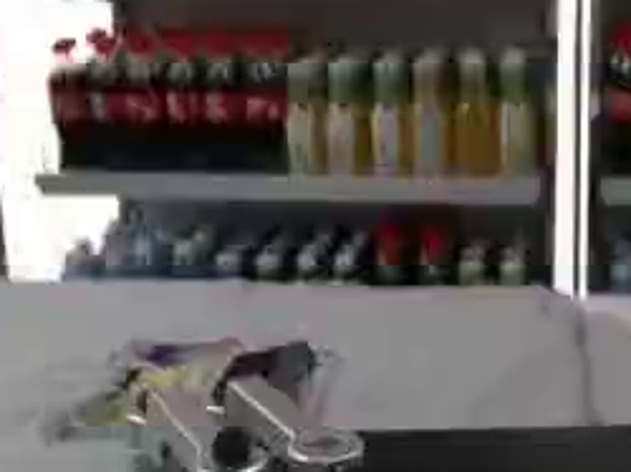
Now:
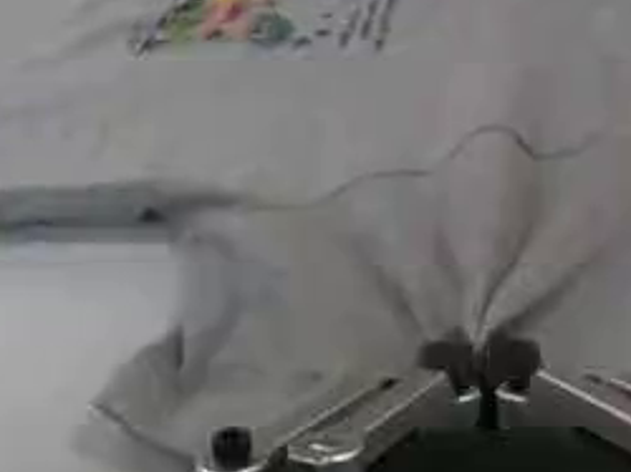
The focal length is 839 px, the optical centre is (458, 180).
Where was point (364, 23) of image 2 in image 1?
hidden
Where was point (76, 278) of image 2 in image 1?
out of view
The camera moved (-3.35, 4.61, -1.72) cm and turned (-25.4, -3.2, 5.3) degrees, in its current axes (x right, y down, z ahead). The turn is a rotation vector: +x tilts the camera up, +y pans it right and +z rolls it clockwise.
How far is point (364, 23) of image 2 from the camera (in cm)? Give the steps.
Same point in image 1: hidden, so can't triangulate
Estimated depth ~ 43.8 cm
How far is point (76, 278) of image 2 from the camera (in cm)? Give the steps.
Same point in image 1: out of view, so can't triangulate
Estimated depth ~ 31.8 cm
